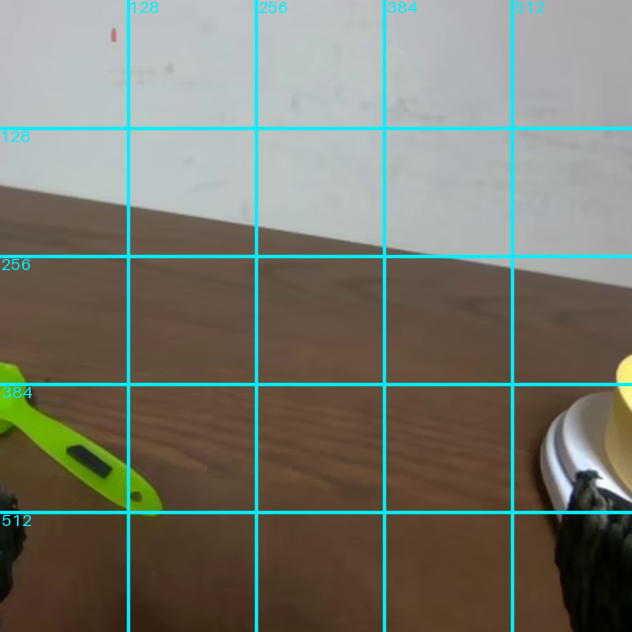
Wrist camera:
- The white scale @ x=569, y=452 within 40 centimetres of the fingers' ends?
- yes
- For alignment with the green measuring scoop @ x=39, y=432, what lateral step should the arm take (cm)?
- left by 13.5 centimetres
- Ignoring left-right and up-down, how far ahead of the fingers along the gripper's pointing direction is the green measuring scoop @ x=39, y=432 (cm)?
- about 17.1 centimetres
